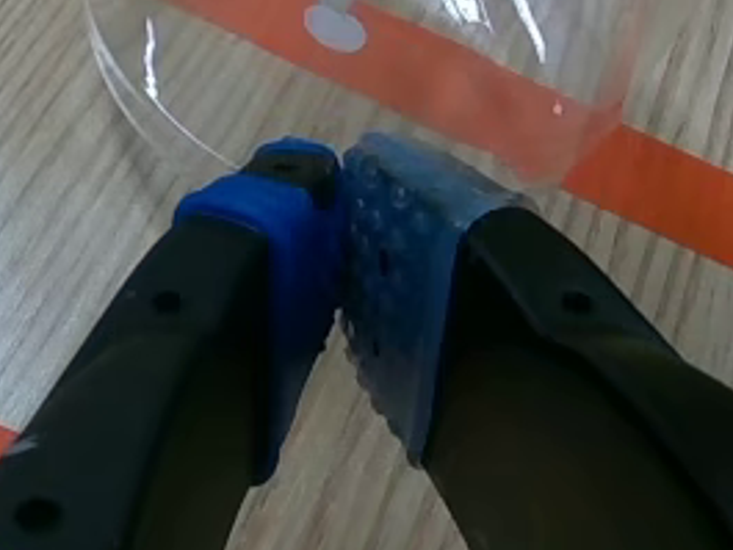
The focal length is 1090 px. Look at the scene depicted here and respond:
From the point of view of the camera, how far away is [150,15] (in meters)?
0.193

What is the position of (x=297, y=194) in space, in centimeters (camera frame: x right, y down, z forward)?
(-0.7, -0.8, 11.1)

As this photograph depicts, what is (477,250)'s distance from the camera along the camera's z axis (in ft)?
0.329

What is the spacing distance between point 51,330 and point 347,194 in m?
0.065

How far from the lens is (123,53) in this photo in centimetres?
18.8

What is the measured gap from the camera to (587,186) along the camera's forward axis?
199 mm

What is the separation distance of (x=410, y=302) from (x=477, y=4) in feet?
0.386

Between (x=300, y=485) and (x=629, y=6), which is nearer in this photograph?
(x=300, y=485)

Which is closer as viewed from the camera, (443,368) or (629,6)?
(443,368)

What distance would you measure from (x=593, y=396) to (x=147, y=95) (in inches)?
4.80

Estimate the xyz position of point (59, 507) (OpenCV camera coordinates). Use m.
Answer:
(-0.020, 0.015, 0.070)

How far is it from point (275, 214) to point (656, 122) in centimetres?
12.3

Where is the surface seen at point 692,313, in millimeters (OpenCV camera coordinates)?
(55, 6, 192)

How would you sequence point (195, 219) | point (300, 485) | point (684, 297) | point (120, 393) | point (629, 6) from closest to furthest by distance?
1. point (120, 393)
2. point (195, 219)
3. point (300, 485)
4. point (684, 297)
5. point (629, 6)

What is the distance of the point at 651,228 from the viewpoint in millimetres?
198

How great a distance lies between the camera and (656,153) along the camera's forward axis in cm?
20.6

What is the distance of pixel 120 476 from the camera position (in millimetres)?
72

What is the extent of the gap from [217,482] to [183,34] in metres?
0.117

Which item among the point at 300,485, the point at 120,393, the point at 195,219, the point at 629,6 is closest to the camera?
the point at 120,393

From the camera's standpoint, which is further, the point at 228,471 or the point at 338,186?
the point at 338,186

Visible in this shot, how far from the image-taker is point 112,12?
19.1cm

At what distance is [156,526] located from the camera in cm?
7.4
